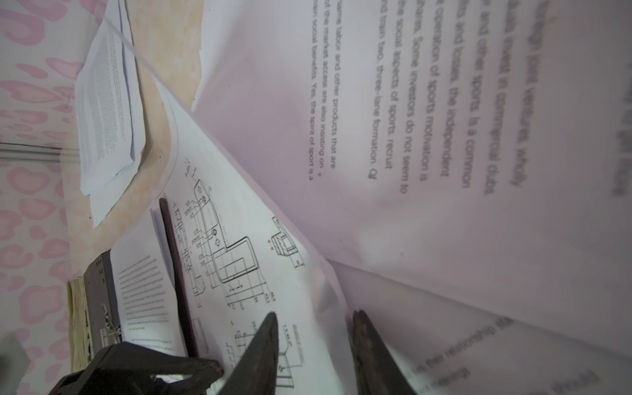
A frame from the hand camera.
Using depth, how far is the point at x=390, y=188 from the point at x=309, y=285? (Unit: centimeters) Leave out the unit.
6
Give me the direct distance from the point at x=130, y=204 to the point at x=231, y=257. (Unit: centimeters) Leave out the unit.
21
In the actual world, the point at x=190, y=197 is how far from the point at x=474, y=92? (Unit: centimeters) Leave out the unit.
20
